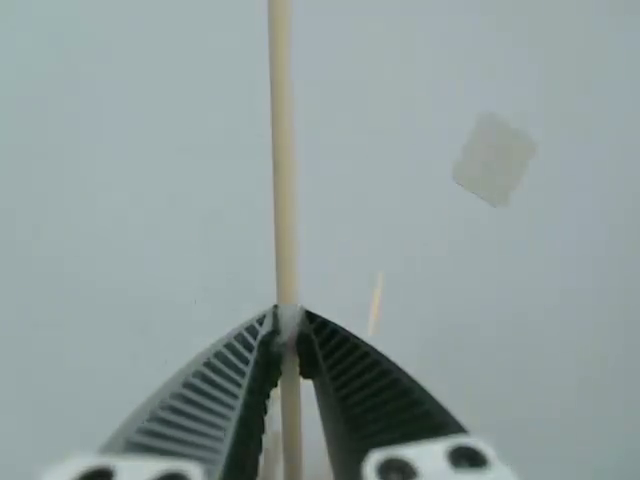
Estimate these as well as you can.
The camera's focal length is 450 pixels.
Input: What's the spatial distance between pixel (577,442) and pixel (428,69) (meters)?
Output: My estimate is 0.39 m.
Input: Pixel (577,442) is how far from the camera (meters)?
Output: I'd estimate 0.44 m.
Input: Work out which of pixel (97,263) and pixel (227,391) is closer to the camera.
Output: Should be pixel (227,391).
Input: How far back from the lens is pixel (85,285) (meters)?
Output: Its depth is about 0.30 m.
